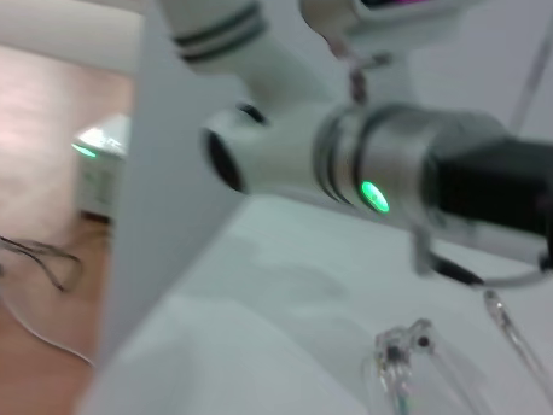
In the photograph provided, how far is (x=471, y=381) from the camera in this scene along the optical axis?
0.510m

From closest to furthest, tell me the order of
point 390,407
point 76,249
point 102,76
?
point 390,407 → point 76,249 → point 102,76

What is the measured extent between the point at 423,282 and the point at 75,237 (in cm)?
159.6

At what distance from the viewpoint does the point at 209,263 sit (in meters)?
0.582

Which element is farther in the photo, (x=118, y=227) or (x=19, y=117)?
(x=19, y=117)

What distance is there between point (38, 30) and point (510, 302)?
3.795 m

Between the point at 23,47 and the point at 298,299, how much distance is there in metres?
3.683

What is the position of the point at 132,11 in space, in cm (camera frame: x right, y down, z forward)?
(-93.2, -126.8, 469.9)

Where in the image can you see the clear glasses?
(399, 354)

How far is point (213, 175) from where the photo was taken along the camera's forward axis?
790 millimetres

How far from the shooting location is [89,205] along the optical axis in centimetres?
218.8

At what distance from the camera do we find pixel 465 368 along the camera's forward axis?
1.718 feet

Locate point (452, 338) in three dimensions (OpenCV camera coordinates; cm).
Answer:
(13.2, 9.9, 56.0)

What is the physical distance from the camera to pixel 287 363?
48.0cm

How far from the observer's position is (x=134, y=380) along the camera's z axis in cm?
42.7

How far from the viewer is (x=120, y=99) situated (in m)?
3.321

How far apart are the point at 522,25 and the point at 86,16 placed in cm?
411.1

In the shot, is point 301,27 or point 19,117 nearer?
point 301,27
